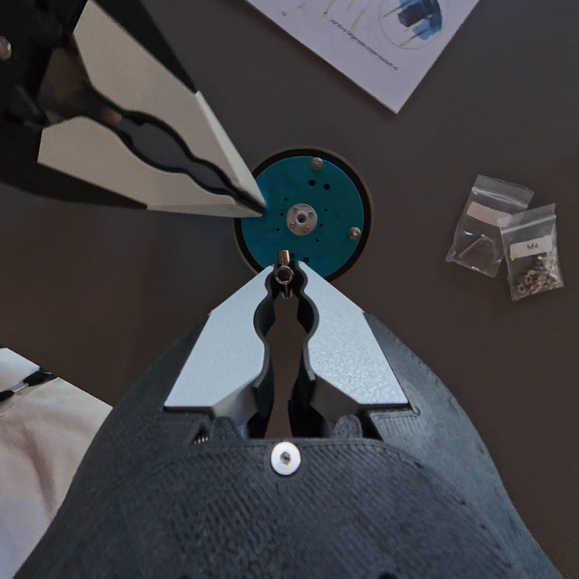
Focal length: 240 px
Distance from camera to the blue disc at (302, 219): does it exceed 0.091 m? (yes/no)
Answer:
yes
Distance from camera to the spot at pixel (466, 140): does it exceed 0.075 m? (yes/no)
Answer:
yes
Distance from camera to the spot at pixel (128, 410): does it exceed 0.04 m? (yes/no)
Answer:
yes
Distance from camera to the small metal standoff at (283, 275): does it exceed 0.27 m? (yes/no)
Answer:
no
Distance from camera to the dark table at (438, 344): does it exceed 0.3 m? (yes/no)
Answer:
no
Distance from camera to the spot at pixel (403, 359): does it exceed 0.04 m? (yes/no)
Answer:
yes
